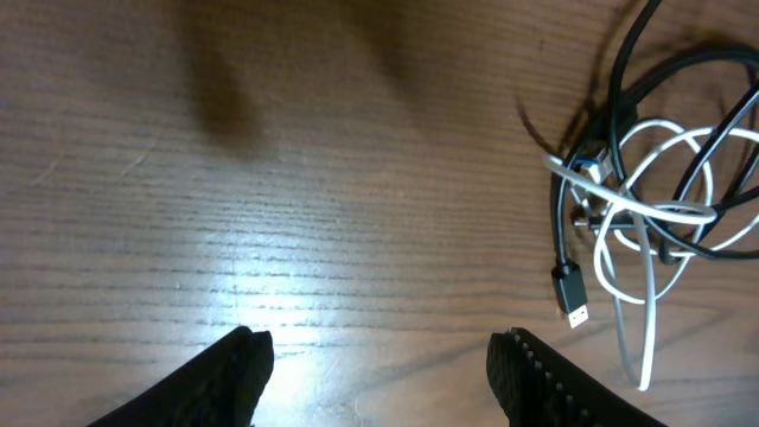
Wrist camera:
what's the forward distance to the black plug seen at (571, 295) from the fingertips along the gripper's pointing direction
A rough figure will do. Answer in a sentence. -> In the gripper's forward direction, the gap from the tips to the black plug seen at (571, 295) measures 4 in.
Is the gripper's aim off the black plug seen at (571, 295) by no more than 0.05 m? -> nope
